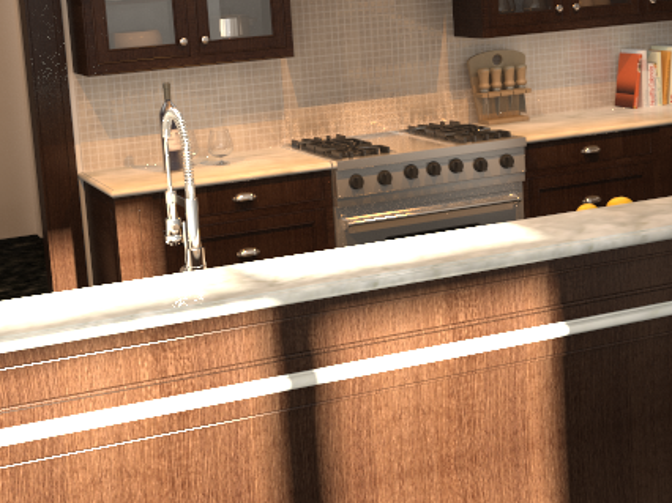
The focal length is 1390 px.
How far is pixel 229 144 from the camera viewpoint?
593 centimetres

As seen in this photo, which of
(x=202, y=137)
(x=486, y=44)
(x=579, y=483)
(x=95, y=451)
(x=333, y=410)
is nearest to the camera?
(x=95, y=451)

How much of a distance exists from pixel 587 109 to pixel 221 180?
87.0 inches

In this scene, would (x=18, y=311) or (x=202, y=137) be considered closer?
(x=18, y=311)

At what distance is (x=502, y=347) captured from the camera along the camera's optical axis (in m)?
3.14

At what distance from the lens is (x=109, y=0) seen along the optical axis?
5.69 metres

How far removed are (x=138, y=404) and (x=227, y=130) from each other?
321 centimetres

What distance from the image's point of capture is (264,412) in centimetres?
296

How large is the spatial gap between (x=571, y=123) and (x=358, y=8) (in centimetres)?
114

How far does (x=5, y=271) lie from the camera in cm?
848

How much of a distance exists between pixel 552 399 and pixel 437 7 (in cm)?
366

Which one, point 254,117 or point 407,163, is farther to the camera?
point 254,117

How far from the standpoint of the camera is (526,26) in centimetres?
644

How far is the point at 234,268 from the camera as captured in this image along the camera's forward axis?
3.15 meters

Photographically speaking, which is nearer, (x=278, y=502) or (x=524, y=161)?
(x=278, y=502)

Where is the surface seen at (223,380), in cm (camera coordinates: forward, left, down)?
(291, 23, 27)

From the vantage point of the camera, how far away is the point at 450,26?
662 cm

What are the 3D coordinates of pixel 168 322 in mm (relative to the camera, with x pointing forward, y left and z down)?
(2828, 337, 141)

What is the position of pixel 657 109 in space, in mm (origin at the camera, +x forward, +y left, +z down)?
(6780, -1579, -699)

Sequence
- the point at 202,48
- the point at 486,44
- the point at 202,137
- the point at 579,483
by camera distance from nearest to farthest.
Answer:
the point at 579,483
the point at 202,48
the point at 202,137
the point at 486,44

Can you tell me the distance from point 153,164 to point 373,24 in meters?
1.24

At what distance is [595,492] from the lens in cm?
333

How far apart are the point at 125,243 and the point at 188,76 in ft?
3.20
